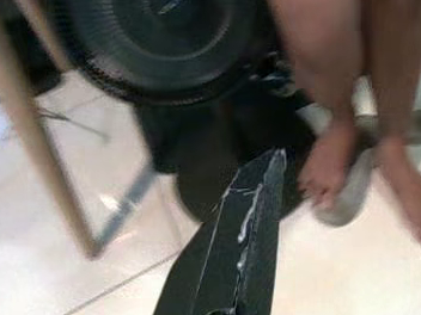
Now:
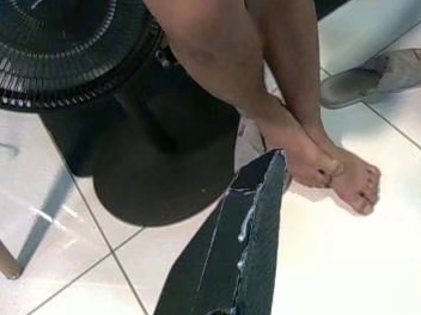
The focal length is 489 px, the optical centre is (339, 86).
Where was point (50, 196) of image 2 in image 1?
[135, 186]
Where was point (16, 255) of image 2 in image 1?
[95, 235]
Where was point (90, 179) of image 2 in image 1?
[172, 176]
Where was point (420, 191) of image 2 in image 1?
out of view
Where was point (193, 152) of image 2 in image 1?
hidden
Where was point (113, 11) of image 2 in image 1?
[226, 24]
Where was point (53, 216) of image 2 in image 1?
[133, 206]
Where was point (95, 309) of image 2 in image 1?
hidden
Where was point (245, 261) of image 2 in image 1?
on the gripper
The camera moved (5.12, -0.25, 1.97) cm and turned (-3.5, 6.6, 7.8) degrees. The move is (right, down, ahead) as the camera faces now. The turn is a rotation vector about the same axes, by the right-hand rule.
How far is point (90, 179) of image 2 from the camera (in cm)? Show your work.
Match in image 1: (172, 176)
Lens distortion: small
With the camera's turn undone = (172, 176) rotated by (3.5, -6.6, -7.8) degrees = (121, 175)
Parallax in x = 121 − 90 = 31 px
Pixels from centre = 121 − 339 = -218 px
Depth = (focal length × move right − pixels from centre × move ahead) ÷ parallax = (489 × 5.12 − (-218) × 1.97) ÷ 31 = (2503.68 − (-429.46)) ÷ 31 = 2933.14 ÷ 31 = 94.6 cm
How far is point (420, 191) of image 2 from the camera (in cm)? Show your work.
Match in image 1: out of view, so can't triangulate
Depth ≈ 86.2 cm
